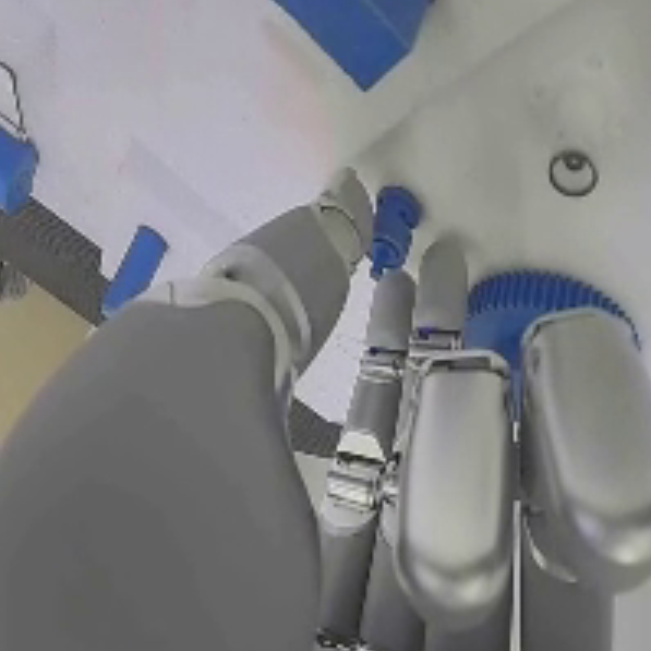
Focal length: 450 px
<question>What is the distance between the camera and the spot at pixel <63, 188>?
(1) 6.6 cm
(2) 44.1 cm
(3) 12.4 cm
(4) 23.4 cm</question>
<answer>4</answer>
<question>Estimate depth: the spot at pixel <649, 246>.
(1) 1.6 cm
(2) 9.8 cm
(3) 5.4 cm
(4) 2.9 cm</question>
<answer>2</answer>
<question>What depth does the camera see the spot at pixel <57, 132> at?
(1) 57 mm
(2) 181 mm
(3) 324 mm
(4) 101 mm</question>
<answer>2</answer>
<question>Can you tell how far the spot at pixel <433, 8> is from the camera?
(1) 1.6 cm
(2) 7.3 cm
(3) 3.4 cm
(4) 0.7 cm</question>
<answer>2</answer>
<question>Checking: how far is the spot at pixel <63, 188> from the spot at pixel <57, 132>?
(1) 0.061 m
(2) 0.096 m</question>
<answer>1</answer>
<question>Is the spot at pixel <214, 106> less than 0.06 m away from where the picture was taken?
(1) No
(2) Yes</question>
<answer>1</answer>
